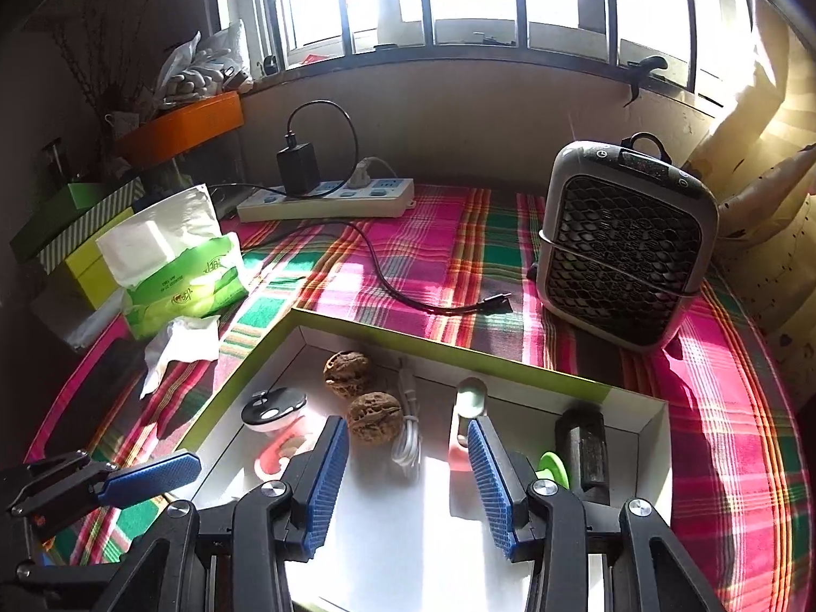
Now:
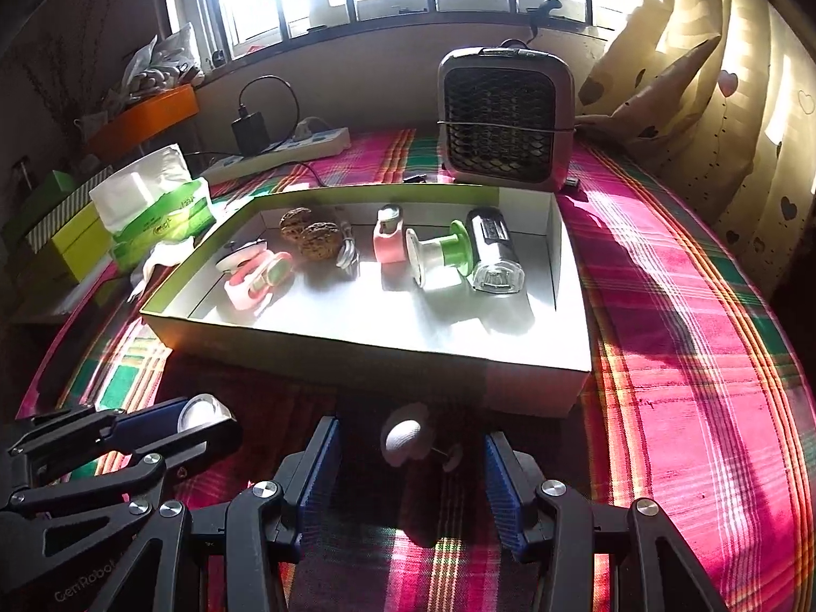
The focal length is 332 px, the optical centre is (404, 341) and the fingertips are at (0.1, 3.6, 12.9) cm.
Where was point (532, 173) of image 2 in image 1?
[640, 335]
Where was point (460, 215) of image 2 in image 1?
[553, 406]
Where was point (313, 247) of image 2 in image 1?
[366, 436]
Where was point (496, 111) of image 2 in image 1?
[618, 246]
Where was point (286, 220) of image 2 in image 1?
[334, 371]
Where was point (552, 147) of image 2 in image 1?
[673, 311]
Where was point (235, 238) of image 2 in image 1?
[267, 369]
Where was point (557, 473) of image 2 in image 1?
out of view
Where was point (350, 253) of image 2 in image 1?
[412, 448]
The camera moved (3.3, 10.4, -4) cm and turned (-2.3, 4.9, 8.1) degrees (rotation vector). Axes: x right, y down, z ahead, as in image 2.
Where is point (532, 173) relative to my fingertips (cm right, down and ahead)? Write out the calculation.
Match in image 1: (640, 335)
Lens distortion: too large to triangulate
Estimated depth ~ 23.1 cm
Right of the camera ~ 10.4 cm
Down from the camera ~ -13.7 cm
Offset = (right, down, depth) - fingertips = (10.4, -13.7, 23.1) - (0.1, 3.6, 12.9) = (10.3, -17.3, 10.2) cm
If I closed now, would that point be between the fingertips? no
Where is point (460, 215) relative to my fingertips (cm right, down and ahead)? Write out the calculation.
Match in image 1: (553, 406)
Lens distortion: small
Corrected for the turn = (553, 406) rotated by (2.3, -4.9, -8.1) degrees = (526, 372)
Shift in y = 372 - 215 = 157 px
Pixels from centre = 372 - 341 = 31 px
Depth = (focal length * move down - pixels from centre * move ahead) / shift = (332 * 10.4 - 31 * (-4)) / 157 = (3452.8 - (-124)) / 157 = 3576.8 / 157 = 22.8 cm
Right of the camera ~ 4.0 cm
Down from the camera ~ -9.2 cm
Offset = (right, down, depth) - fingertips = (4.0, -9.2, 22.8) - (0.1, 3.6, 12.9) = (3.9, -12.8, 9.9) cm
If I closed now, would that point be between the fingertips? no
